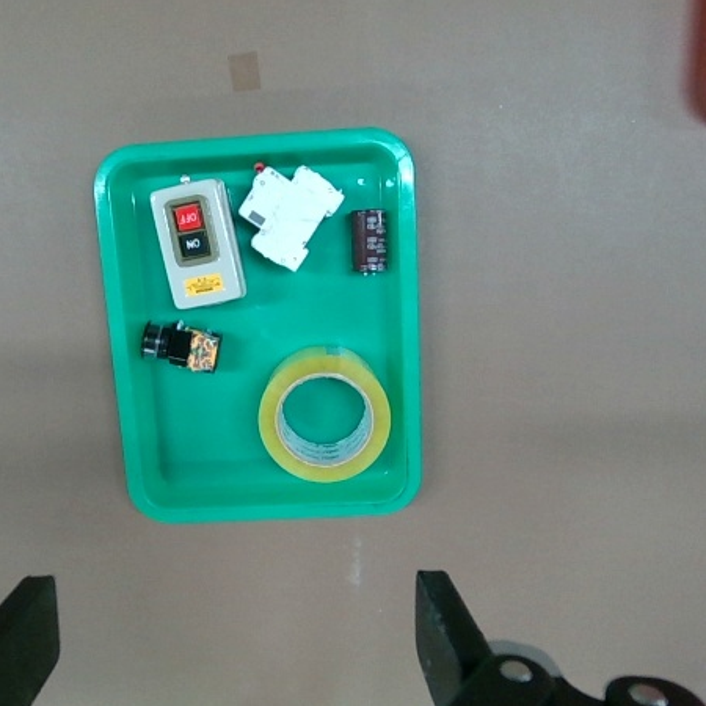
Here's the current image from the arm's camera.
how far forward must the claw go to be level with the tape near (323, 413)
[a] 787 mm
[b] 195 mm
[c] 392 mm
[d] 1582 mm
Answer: [c] 392 mm
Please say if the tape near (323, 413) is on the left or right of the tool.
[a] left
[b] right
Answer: [b] right
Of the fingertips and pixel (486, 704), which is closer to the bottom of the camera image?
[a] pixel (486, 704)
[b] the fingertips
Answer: [a] pixel (486, 704)
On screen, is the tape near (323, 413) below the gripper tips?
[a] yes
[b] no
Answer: [b] no
